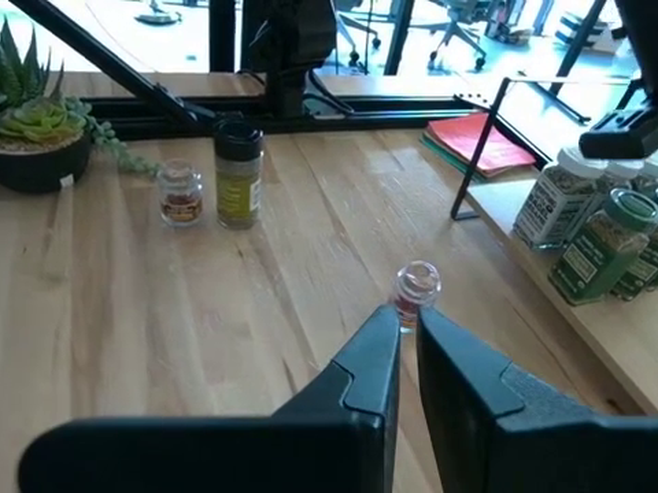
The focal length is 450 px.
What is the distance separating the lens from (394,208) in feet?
1.79

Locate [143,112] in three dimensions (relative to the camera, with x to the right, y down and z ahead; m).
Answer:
(-0.237, -0.172, 0.593)

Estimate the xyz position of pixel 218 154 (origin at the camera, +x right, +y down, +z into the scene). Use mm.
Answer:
(-102, -87, 428)

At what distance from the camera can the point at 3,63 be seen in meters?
0.43

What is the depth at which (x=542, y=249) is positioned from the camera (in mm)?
451

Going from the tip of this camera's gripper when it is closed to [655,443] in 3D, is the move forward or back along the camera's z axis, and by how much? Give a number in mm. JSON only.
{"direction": "back", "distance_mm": 75}

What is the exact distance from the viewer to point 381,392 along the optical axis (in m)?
0.06

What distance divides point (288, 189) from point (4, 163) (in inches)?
10.76

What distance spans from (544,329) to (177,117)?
491 mm

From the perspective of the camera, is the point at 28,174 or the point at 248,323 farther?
the point at 28,174

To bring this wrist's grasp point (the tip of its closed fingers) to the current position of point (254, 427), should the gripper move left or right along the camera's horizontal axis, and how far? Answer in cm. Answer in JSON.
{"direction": "left", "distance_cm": 2.6}

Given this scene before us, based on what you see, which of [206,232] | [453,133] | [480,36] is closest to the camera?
[206,232]

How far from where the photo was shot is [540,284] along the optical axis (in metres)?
0.43

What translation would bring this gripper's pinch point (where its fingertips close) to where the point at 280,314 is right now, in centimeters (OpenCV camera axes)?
(-6.3, 4.2, 29.8)

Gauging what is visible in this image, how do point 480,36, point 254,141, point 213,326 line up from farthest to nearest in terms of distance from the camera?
point 480,36 > point 254,141 > point 213,326

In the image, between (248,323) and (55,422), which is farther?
(248,323)

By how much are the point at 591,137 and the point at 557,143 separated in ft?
1.50

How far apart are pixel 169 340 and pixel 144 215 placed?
0.523ft

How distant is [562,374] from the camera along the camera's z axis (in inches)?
15.70

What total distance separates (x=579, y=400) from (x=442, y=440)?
0.38 meters

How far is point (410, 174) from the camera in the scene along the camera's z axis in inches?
23.83

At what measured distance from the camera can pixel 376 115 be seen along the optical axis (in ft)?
2.23

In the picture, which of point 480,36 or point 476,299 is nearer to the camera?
point 476,299

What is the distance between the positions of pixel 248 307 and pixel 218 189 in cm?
12.7

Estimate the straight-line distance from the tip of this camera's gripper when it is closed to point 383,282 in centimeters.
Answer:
34.7

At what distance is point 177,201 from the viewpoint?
17.84 inches

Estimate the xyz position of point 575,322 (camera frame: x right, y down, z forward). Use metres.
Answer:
(0.230, 0.071, 0.396)
